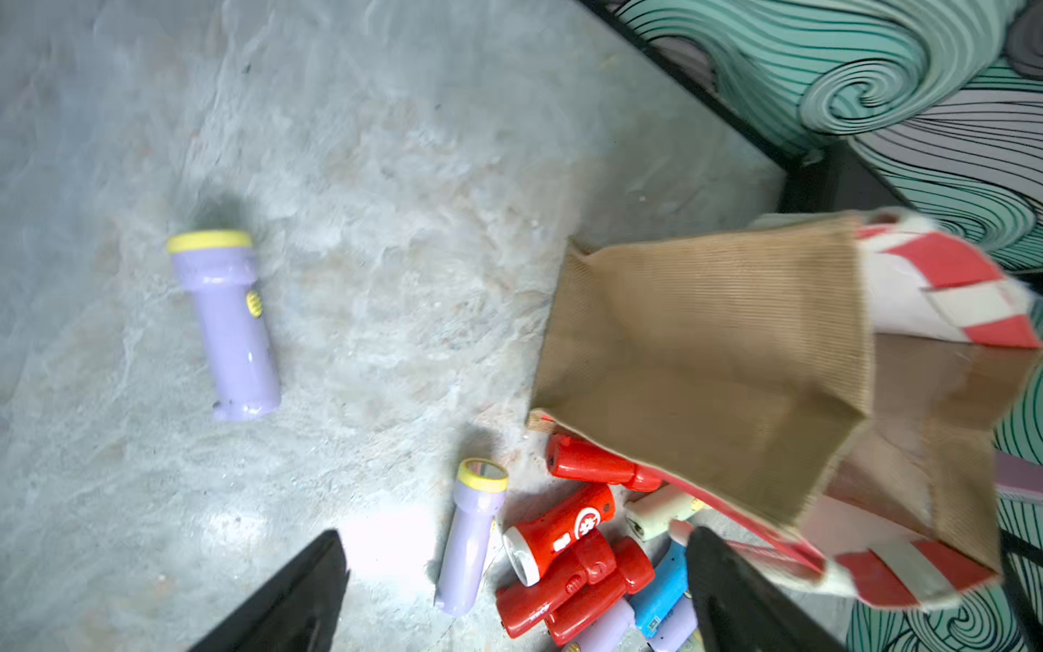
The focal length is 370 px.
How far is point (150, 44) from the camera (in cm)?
25.2
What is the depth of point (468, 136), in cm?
33.3
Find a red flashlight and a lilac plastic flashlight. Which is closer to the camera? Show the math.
Red flashlight: at (577, 460), depth ≈ 35.3 cm
Lilac plastic flashlight: at (215, 265), depth ≈ 23.7 cm
Comparison: 23.7 < 35.3
Closer: lilac plastic flashlight
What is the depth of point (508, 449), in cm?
36.2
